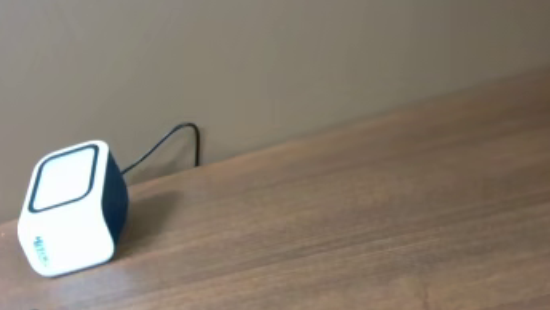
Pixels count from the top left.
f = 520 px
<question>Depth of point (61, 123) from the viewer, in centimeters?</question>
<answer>64.0 centimeters</answer>
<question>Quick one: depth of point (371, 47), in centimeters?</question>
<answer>59.6 centimeters</answer>
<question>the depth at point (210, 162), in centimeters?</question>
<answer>66.2 centimeters</answer>
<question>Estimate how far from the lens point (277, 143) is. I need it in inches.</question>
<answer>25.6 inches</answer>
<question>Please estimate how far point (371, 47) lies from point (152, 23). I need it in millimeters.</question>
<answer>250 millimeters</answer>
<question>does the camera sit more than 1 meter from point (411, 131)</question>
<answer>no</answer>
